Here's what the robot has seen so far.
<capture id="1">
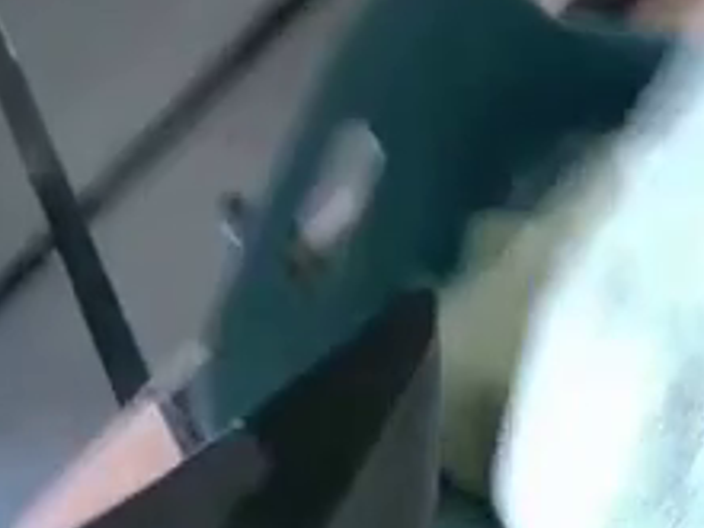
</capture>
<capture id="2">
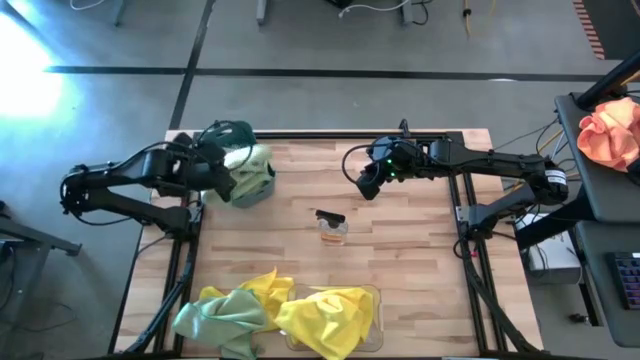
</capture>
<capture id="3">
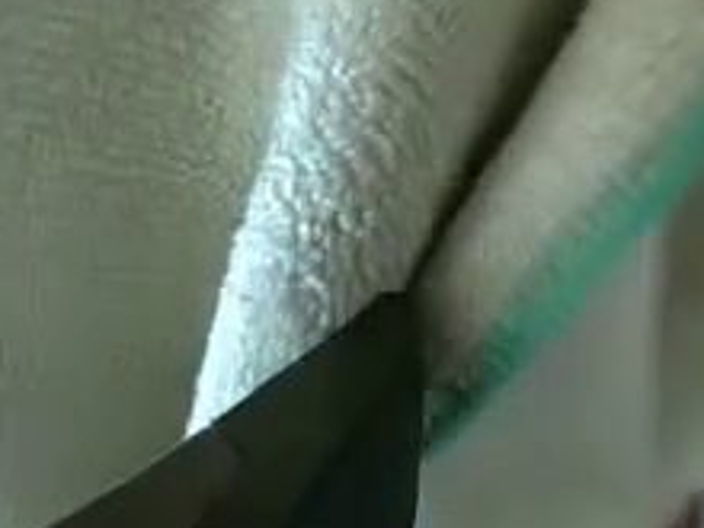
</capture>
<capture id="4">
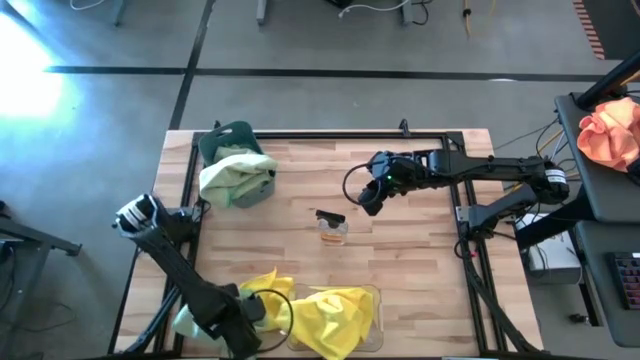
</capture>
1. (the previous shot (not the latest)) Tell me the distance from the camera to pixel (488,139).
10.1 cm
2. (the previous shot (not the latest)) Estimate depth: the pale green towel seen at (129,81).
10.6 cm
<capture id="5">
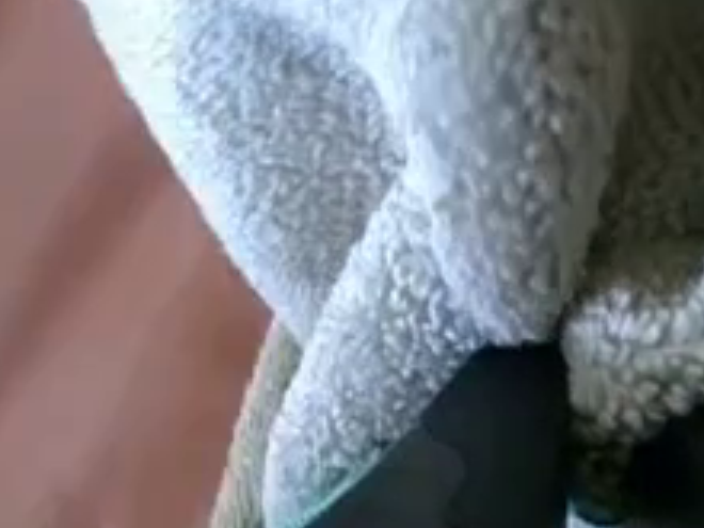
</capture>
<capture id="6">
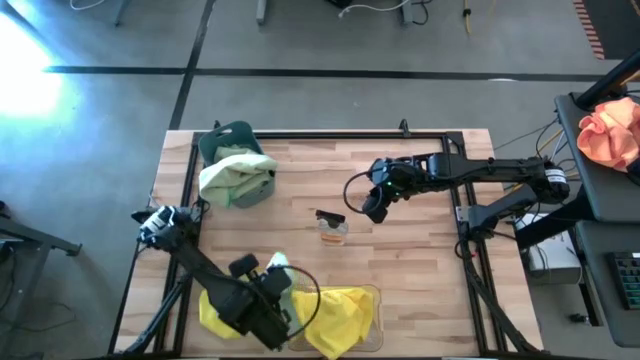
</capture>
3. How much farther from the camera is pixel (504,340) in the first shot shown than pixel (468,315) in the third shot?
25.9 cm
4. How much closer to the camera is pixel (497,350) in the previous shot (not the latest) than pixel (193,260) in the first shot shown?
159.4 cm
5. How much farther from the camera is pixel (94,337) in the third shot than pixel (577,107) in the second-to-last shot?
3.4 cm
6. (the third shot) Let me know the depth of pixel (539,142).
9.7 cm
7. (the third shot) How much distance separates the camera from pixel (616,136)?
9.3 cm
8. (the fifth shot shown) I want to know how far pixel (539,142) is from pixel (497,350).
1.9 cm
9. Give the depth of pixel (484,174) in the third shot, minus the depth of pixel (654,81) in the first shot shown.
-25.1 cm
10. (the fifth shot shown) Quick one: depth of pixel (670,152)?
9.2 cm
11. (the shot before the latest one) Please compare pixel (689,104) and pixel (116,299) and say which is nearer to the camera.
pixel (689,104)
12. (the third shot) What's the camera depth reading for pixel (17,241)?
11.2 cm
